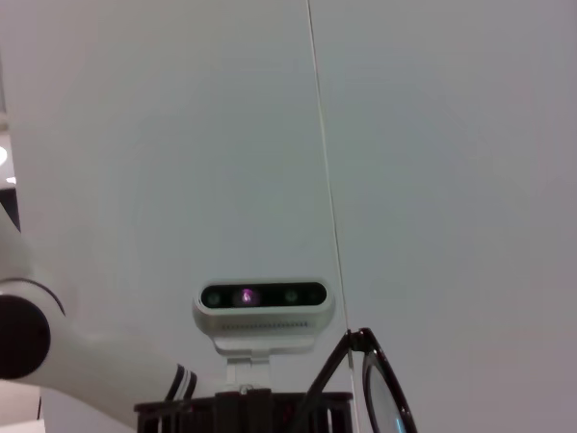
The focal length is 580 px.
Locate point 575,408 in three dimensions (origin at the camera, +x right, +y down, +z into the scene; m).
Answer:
(0.365, 0.245, 0.750)

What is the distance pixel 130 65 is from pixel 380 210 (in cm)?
35.9

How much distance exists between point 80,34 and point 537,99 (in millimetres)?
578

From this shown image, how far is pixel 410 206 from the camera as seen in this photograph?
0.741 m

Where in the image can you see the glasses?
(380, 398)

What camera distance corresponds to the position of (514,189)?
0.744 meters

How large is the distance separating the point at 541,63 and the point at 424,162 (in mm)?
197

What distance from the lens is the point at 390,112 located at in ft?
2.433

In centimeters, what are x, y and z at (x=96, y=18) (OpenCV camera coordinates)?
(-23.6, -24.4, 72.3)

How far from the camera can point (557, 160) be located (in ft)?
2.448

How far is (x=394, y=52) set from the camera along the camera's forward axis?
2.440 feet

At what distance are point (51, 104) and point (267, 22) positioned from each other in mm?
284

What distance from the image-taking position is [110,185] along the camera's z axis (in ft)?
2.360

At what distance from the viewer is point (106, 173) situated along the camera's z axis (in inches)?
28.31

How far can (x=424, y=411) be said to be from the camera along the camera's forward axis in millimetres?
748
